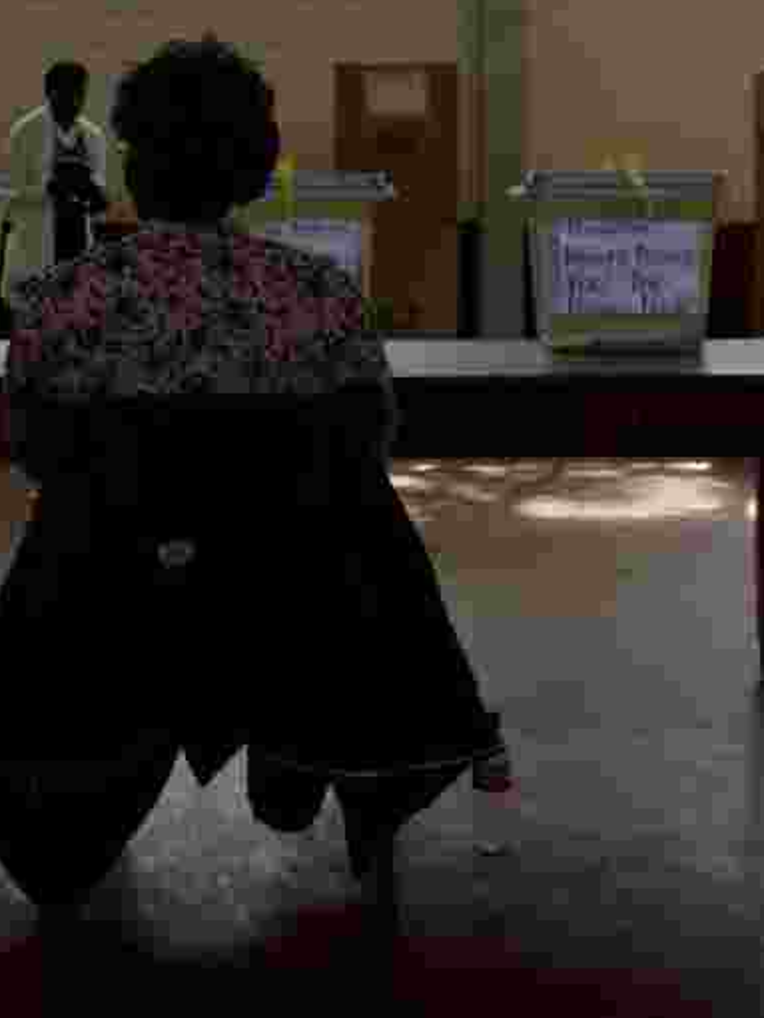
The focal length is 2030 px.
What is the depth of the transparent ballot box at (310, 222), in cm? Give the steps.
Edges: (247, 217), (375, 217)
Real size ≈ 19.7 cm
Apparent size = 375 - 247 = 128 px
Depth = focal length · real size / apparent size = 2030 · 19.7 / 128 = 312.4 cm
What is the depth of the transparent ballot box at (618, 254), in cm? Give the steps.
Edges: (528, 257), (713, 257)
Real size ≈ 26.9 cm
Apparent size = 713 - 528 = 185 px
Depth = focal length · real size / apparent size = 2030 · 26.9 / 185 = 295.2 cm
